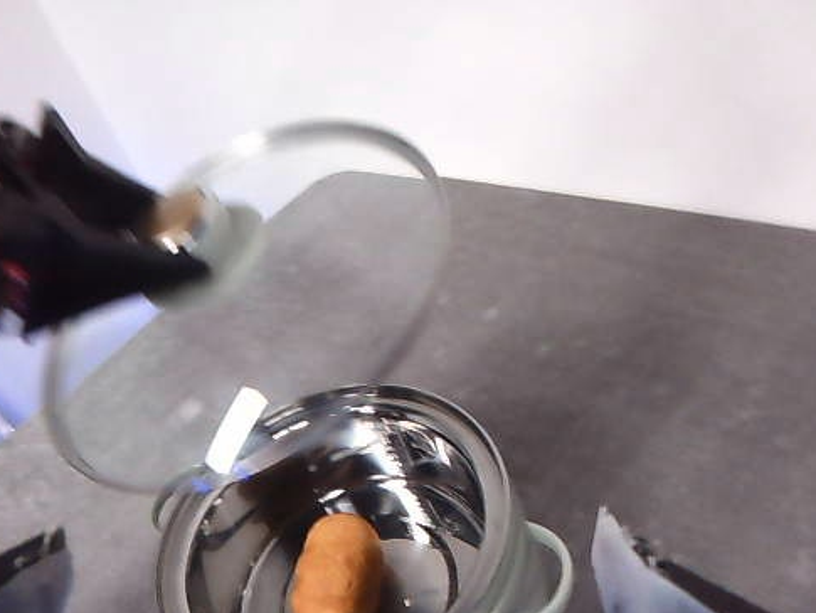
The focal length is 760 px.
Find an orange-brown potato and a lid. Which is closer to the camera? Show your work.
Orange-brown potato: pixel (339, 565), depth ≈ 49.4 cm
Lid: pixel (317, 223), depth ≈ 101.3 cm
Depths: 49.4 < 101.3
Closer: orange-brown potato
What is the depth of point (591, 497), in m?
0.585
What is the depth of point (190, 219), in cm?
38.5
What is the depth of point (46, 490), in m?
0.815
